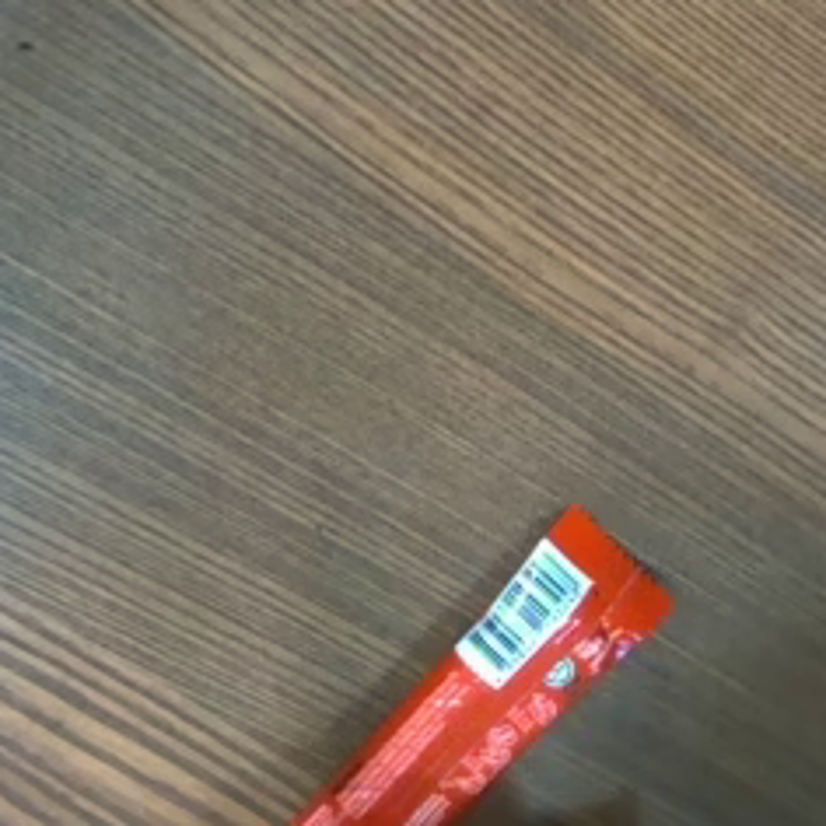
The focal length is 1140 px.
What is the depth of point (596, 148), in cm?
25.0
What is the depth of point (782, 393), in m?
0.262
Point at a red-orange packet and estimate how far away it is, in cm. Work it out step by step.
Pixel: (582, 603)
Edge pixels: (395, 714), (482, 791)
Span in the image = √((482 − 395)² + (791 − 714)²) = 116 px
Physical span ≈ 2.7 cm
Distance = focal length × physical span ÷ span in the image = 1140 × 2.7 ÷ 116 = 26.5 cm
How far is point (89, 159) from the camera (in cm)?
23.8
